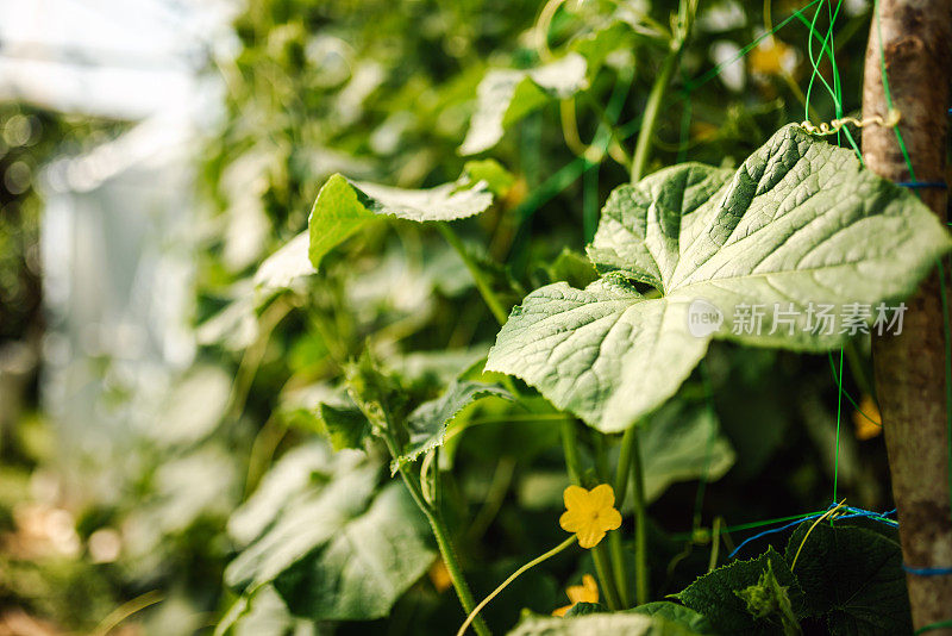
[INFO] the pale green leaf underside @ x=383, y=203 z distance from camera: 21.8in
[INFO] camera depth of the yellow flower @ x=589, y=513: 20.3in
[INFO] the yellow flower @ x=589, y=513 - width: 1.5in
